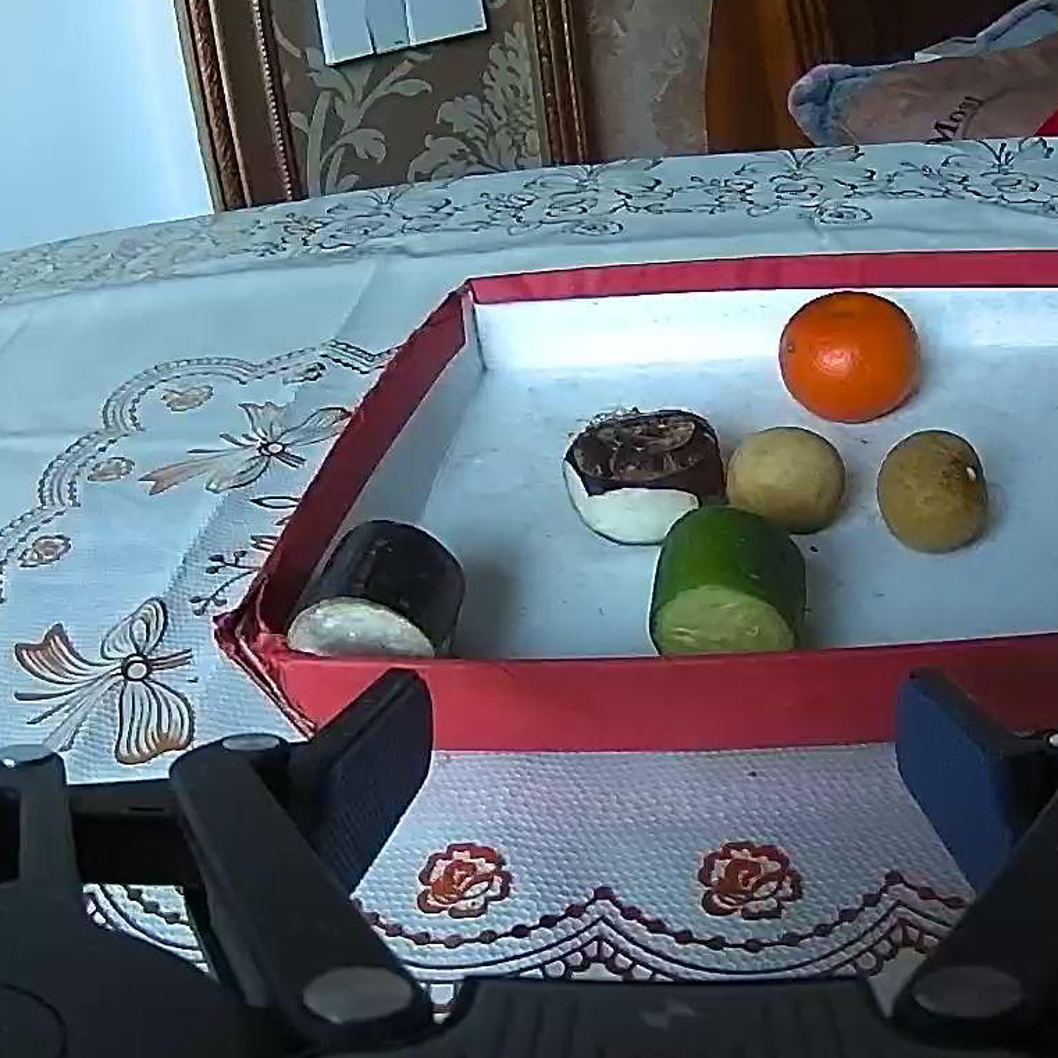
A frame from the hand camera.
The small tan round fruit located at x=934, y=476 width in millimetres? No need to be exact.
27
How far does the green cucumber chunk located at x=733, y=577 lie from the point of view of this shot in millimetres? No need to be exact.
207
